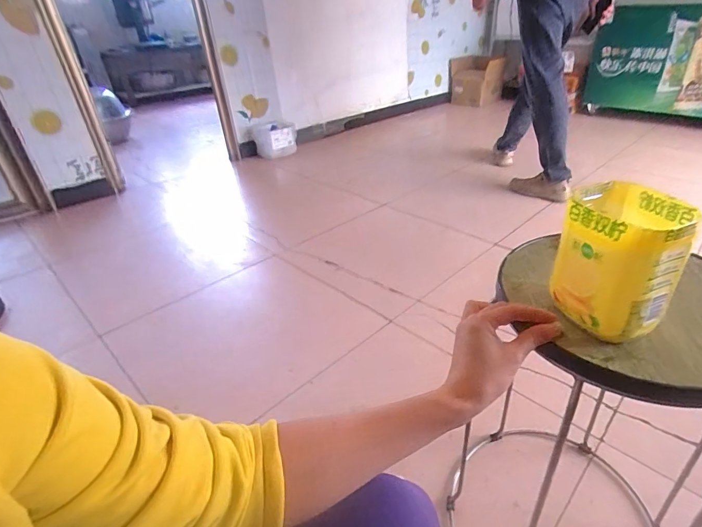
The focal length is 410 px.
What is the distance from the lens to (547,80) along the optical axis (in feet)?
6.164

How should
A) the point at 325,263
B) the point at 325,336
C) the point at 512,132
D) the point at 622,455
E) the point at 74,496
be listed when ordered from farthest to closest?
the point at 512,132 > the point at 325,263 > the point at 325,336 > the point at 622,455 > the point at 74,496

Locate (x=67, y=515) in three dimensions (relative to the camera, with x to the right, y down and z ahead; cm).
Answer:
(-14.7, 13.2, 23.1)

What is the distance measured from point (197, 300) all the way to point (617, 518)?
132.1 centimetres

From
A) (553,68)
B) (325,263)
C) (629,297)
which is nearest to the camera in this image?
(629,297)

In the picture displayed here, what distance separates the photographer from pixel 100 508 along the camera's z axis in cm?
23.9

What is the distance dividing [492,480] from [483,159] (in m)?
2.179

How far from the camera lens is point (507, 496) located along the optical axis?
761mm

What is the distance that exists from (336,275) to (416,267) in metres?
0.361

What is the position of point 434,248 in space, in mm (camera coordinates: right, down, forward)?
(366, -64, 1738)

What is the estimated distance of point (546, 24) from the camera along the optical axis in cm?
186.6

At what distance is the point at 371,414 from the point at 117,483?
19.6 centimetres

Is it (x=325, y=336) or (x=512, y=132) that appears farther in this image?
(x=512, y=132)

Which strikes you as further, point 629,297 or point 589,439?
point 589,439

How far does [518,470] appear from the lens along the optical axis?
2.586ft

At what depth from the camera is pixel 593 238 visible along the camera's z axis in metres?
0.346

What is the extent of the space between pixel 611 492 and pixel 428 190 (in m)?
1.779

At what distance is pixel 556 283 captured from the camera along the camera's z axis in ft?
1.308

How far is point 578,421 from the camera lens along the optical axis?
2.810ft

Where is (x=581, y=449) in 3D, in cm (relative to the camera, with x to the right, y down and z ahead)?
(49.3, 39.7, 81.9)

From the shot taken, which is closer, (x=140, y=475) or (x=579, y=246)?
(x=140, y=475)

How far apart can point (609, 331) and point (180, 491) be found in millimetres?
368

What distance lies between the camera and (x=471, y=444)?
2.854ft
